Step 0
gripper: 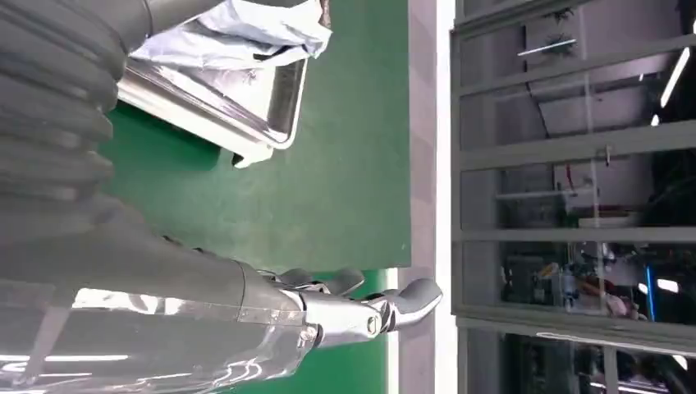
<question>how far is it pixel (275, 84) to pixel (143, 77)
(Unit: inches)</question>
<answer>4.4 inches</answer>
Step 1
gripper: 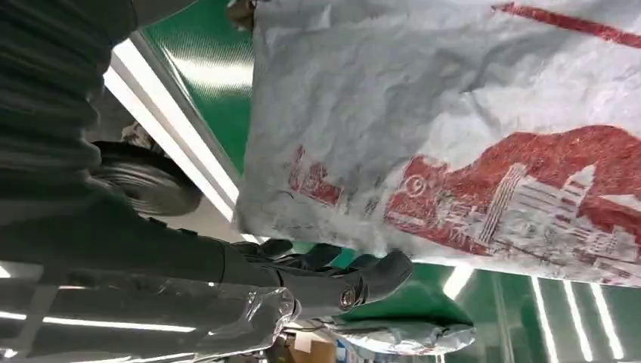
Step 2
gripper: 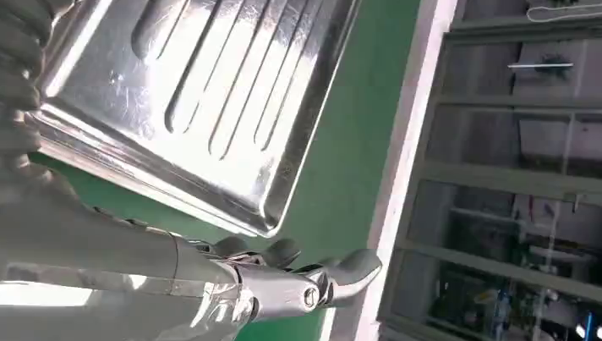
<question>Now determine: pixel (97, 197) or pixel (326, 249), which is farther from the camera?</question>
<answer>pixel (326, 249)</answer>
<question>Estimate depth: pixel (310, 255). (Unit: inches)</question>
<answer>23.0 inches</answer>
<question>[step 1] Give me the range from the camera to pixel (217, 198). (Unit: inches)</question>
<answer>12.5 inches</answer>
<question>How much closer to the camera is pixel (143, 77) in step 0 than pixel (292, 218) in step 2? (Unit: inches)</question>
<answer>12.2 inches</answer>
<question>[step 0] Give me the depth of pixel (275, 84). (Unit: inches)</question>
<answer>12.4 inches</answer>
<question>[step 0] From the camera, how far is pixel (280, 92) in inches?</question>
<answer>12.4 inches</answer>
